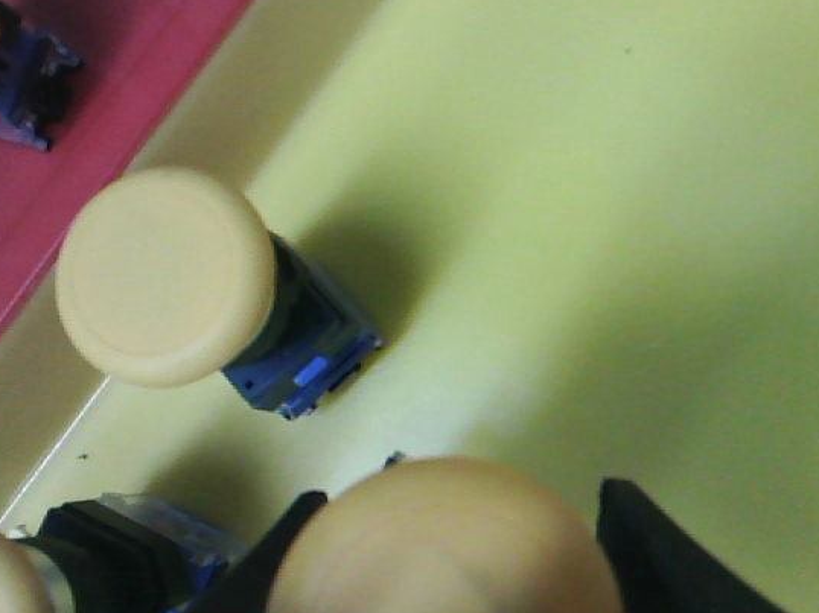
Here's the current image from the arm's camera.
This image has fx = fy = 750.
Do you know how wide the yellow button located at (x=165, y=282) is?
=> 3.8 centimeters
